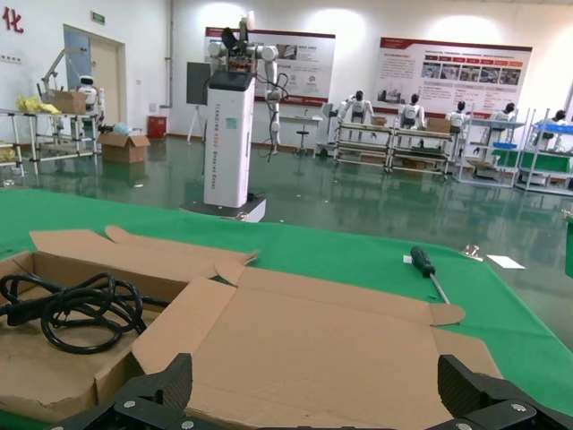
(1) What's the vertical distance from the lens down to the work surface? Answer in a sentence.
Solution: The camera is at 0.279 metres.
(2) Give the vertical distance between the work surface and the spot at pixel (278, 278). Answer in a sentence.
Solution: It's 0.059 metres up.
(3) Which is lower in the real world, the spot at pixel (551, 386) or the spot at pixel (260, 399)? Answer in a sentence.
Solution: The spot at pixel (551, 386) is lower.
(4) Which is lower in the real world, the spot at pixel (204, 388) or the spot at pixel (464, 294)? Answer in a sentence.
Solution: It's the spot at pixel (464, 294).
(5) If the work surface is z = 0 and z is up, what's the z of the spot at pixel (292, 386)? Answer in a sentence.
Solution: It's 0.051 metres up.
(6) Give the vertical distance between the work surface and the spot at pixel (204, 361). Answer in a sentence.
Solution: Its height is 0.053 metres.
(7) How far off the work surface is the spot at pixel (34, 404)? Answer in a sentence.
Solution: It's 0.052 metres up.
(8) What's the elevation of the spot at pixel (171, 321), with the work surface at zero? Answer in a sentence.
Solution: It's 0.068 metres up.
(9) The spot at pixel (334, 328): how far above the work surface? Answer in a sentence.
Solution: It's 0.052 metres up.
